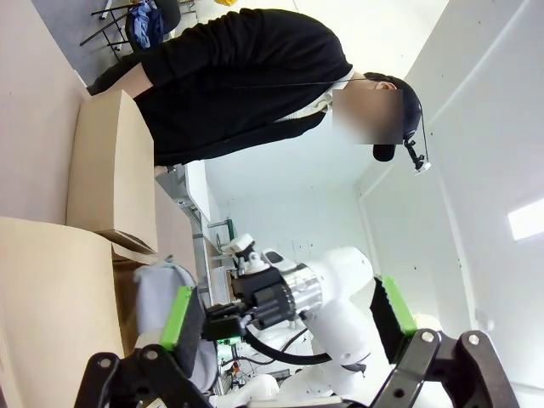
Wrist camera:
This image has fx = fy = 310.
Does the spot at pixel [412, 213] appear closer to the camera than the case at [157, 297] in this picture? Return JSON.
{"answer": false}
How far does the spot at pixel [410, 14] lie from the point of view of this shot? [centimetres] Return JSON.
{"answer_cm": 220.3}
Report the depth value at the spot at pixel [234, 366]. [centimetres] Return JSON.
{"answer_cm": 222.0}
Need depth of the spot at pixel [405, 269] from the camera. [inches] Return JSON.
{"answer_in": 126.3}
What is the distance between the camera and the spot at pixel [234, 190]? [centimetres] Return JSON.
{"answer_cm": 387.0}
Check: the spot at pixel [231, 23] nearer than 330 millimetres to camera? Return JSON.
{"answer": false}
